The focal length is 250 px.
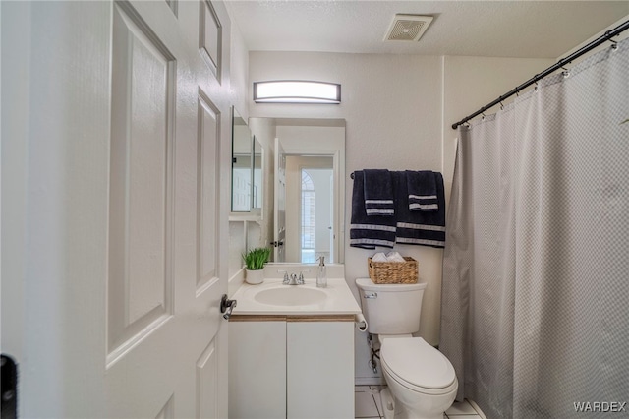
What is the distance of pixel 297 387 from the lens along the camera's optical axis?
122 centimetres

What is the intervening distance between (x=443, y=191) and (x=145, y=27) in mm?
1767

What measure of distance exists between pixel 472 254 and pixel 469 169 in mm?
552

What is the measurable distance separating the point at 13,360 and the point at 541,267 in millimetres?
1579

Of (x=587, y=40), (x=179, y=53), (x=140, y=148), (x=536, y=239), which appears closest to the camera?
(x=140, y=148)

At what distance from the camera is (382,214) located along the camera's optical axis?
1.69 metres

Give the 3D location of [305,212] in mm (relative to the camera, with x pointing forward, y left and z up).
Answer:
(1794, 66, -24)

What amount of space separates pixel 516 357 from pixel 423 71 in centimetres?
180

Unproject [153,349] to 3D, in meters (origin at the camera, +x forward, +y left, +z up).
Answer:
(0.46, 0.29, -0.26)

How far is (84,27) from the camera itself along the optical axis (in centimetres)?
31

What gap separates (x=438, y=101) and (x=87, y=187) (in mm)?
2044

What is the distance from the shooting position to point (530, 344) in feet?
3.81

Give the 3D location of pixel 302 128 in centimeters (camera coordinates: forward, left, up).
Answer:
(178, 9, 57)

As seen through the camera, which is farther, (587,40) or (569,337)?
(587,40)

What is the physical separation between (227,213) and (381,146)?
1283 millimetres

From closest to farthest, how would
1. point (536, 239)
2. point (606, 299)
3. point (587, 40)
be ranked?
point (606, 299), point (536, 239), point (587, 40)

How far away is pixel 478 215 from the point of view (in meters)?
1.56

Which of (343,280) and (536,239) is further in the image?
(343,280)

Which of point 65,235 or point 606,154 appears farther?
point 606,154

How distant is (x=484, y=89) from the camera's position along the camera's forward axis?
1.79m

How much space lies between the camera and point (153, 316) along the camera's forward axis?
1.55ft

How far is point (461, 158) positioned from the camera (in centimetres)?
167

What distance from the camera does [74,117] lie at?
0.99 ft
